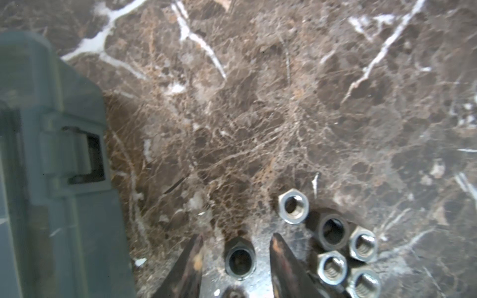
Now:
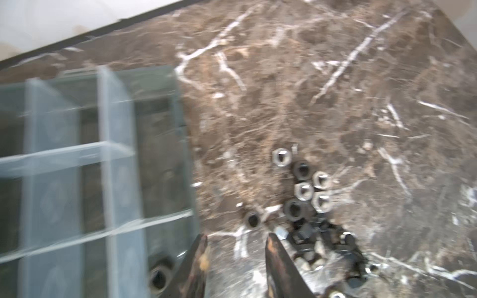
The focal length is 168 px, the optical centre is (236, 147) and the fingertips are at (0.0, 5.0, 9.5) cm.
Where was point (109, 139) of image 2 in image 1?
out of view
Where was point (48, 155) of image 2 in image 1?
out of view
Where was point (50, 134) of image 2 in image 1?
out of view
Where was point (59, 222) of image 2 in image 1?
out of view
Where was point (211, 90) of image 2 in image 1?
[161, 79]
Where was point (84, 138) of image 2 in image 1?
out of view
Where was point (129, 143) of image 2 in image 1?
out of view
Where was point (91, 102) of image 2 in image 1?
out of view
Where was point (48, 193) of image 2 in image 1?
out of view
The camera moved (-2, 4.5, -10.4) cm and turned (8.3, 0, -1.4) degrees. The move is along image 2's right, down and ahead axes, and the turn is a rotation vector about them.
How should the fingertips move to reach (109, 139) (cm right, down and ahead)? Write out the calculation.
In image 1: out of view, so can't triangulate
Depth ~ 15.0 cm
Right of the camera = (x - centre x) * depth / focal length = (109 - 236) * 15.0 / 168 = -11.3 cm
Down from the camera = (y - centre y) * depth / focal length = (139 - 147) * 15.0 / 168 = -0.7 cm
Offset = (right, down, depth) - fingertips = (-11.3, -0.7, 15.0) - (0.0, 5.0, 9.5) = (-11.3, -5.7, 5.5) cm
Between the fingers? no
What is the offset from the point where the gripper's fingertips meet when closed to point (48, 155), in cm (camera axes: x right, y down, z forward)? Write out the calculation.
In image 1: out of view, so can't triangulate
Depth ~ 14.7 cm
Right of the camera ~ -16.6 cm
Down from the camera ~ 0.6 cm
Offset = (right, down, depth) - fingertips = (-16.6, 0.6, 14.7) - (0.0, 5.0, 9.5) = (-16.6, -4.4, 5.2) cm
Between the fingers? no
